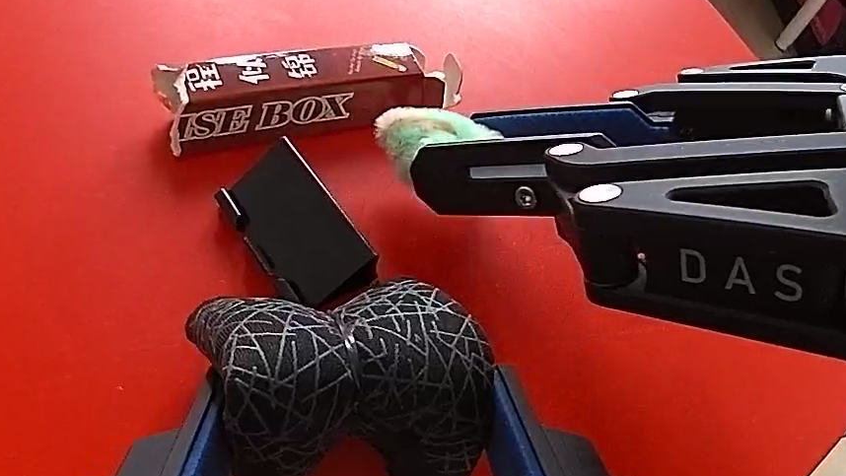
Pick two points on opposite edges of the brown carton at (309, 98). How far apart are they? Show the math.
Actual size ≈ 2.6 cm
Edge pixels: (302, 48), (315, 132)
Size in the image = √((315 − 302)² + (132 − 48)²) = 85 px
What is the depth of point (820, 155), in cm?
7.9
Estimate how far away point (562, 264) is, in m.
0.173
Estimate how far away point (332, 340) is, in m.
0.105
